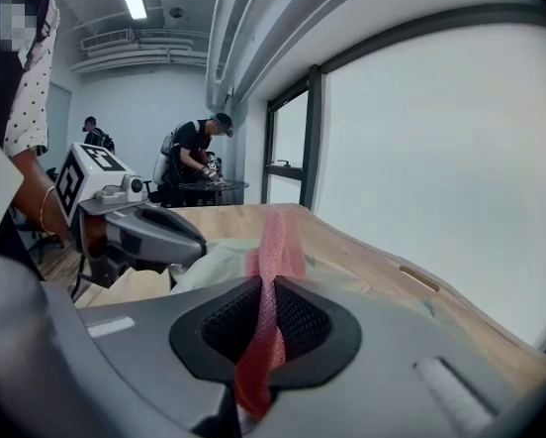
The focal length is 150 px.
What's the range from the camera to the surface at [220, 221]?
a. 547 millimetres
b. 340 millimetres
a.
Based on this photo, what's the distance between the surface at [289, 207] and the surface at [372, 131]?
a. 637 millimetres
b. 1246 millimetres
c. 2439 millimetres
a.
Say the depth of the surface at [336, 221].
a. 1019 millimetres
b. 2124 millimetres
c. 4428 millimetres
a.
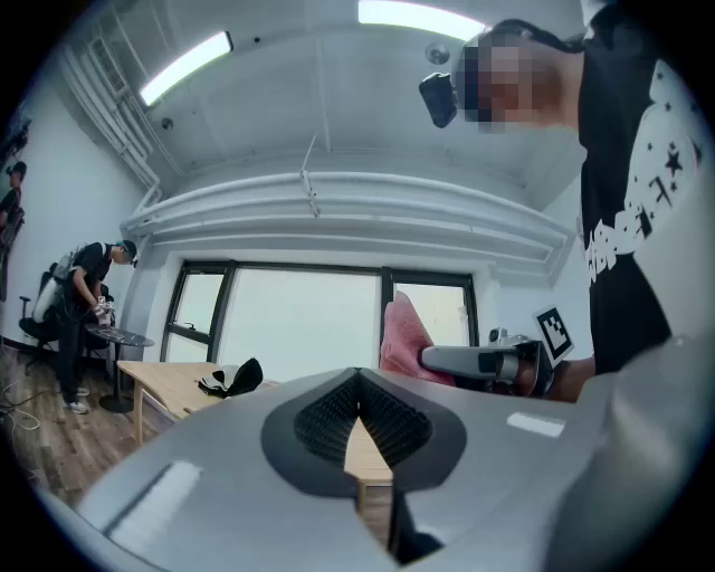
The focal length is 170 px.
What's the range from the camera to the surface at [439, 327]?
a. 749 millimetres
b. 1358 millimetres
b.
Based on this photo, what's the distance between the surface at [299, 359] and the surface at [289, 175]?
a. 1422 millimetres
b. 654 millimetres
a.
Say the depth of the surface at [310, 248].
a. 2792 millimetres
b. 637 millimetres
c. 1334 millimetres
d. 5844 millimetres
c.
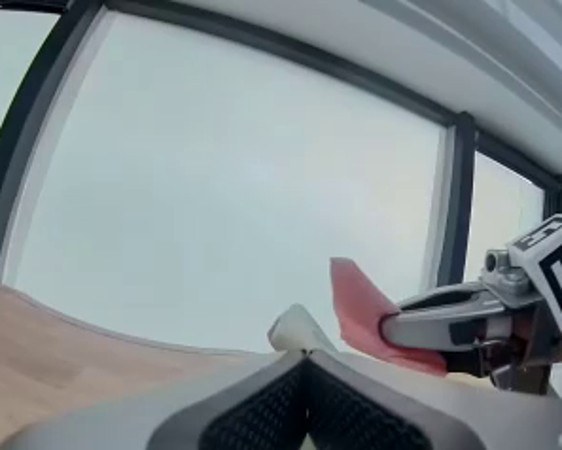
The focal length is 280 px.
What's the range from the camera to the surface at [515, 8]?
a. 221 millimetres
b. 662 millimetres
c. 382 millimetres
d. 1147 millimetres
b.
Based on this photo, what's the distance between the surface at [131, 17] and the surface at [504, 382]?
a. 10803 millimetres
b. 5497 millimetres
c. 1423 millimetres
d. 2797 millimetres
c.
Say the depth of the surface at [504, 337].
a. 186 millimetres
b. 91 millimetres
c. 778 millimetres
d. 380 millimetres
a.
